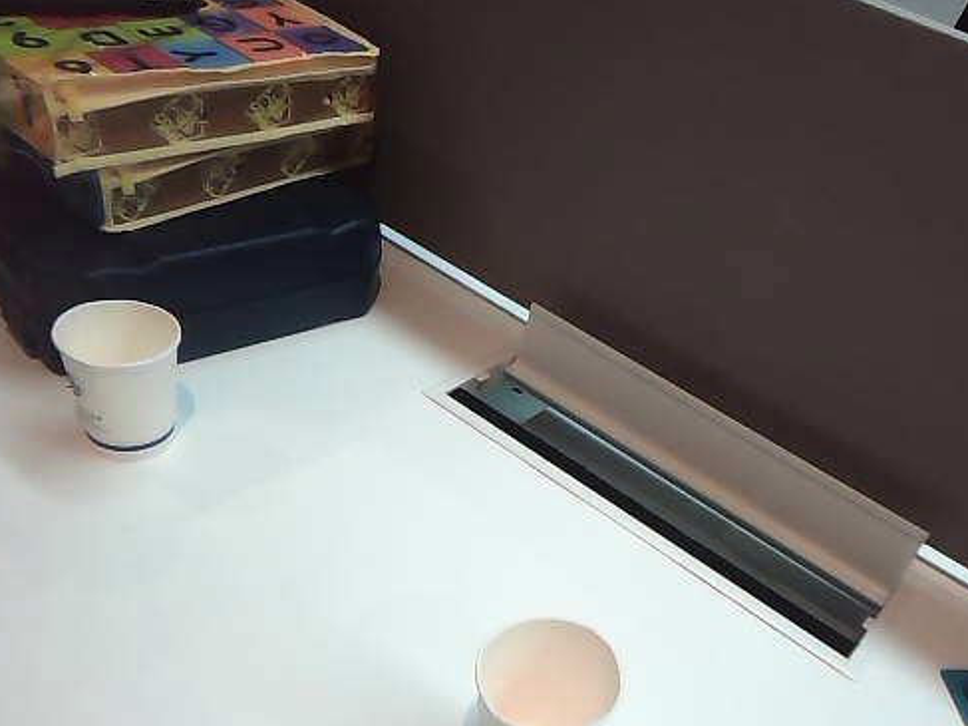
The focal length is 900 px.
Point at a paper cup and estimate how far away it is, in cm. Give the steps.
Position in the image: (116, 345)
Opposite edges: (116, 301), (116, 452)
Size in the image = 452 - 301 = 151 px
True size: about 9.8 cm
Distance from the camera = focal length * true size / size in the image = 900 * 9.8 / 151 = 58.4 cm
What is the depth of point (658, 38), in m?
0.627
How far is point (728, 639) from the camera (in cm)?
60.0
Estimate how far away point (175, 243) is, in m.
0.651
